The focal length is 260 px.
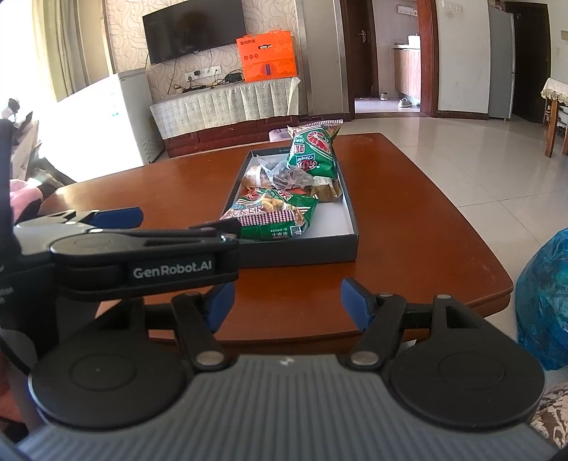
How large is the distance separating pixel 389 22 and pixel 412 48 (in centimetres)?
68.5

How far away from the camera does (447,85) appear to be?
7.184 feet

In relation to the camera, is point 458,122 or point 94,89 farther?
point 458,122

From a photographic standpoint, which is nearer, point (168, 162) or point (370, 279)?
point (370, 279)

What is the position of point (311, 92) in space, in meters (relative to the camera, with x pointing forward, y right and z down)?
(2.223, 0.205, -1.182)

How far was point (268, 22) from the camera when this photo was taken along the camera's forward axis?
185.7 centimetres

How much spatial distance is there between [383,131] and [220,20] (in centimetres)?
175.0

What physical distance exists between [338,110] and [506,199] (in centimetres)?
172.3

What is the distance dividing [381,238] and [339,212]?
77 millimetres

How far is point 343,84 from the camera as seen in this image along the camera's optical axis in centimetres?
218.8

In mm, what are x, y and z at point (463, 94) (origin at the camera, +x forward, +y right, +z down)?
(2234, 1967, -1412)

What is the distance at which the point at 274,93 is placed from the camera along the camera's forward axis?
6.079 ft

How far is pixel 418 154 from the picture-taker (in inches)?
64.52

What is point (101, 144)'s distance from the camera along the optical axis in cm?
173.2

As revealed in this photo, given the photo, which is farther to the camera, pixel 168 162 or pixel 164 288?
pixel 168 162

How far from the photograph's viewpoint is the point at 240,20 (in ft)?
5.804

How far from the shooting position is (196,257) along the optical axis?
0.366 feet

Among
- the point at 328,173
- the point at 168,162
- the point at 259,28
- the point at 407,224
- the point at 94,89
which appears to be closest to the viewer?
the point at 407,224

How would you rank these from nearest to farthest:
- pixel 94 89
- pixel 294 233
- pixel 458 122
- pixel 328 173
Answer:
pixel 294 233 < pixel 328 173 < pixel 94 89 < pixel 458 122

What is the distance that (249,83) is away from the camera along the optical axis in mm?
1808

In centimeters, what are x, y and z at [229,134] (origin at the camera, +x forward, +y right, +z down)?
(205.9, -50.2, -70.9)

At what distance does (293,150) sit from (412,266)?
29.3 centimetres

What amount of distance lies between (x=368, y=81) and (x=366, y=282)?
12.524 feet
